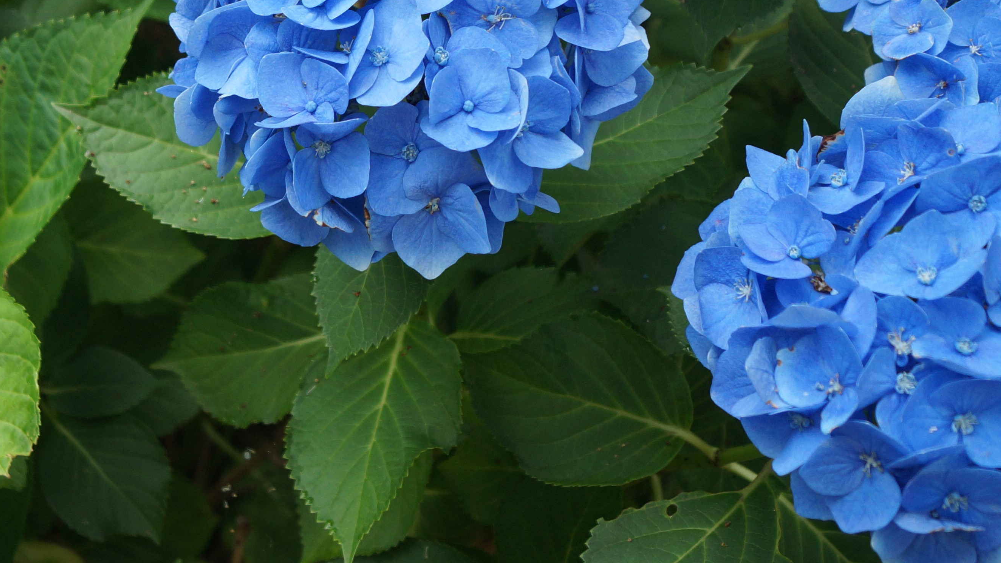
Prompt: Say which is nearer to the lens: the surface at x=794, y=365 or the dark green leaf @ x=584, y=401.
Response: surface at x=794, y=365

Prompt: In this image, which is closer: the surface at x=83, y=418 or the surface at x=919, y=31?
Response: surface at x=919, y=31

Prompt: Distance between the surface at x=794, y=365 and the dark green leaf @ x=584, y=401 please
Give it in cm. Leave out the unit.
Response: 12.7

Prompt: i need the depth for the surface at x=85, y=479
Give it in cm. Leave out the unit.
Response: 77.8

